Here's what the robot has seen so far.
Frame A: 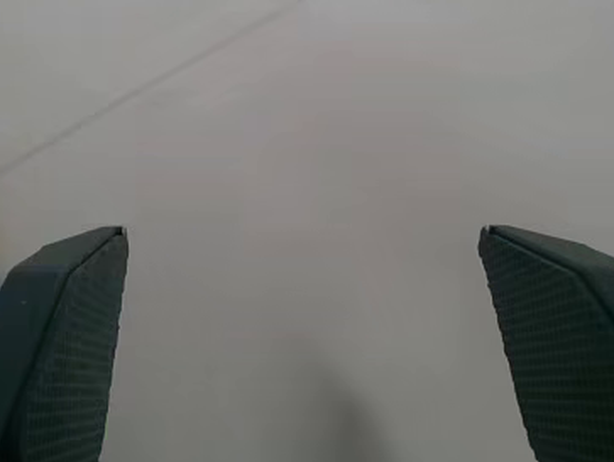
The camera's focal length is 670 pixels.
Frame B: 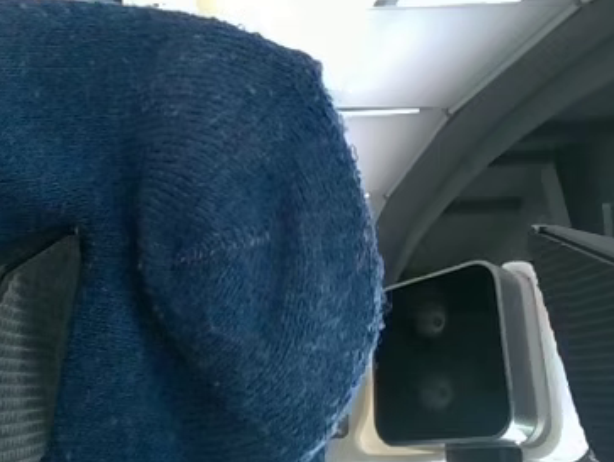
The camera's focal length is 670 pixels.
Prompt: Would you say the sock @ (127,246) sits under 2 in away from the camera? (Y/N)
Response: N.

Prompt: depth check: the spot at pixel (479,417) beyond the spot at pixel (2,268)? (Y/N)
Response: Y.

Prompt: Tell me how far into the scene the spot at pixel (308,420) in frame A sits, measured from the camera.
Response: 5.2 in, roughly.

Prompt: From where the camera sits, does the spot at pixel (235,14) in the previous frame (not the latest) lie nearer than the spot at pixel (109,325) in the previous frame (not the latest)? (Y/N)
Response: N.

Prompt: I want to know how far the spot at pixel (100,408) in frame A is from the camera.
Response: I'd say 3.2 in.

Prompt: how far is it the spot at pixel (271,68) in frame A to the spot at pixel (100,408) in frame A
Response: Roughly 6.2 in.

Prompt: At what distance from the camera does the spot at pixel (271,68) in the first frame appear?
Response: 8.6 in.

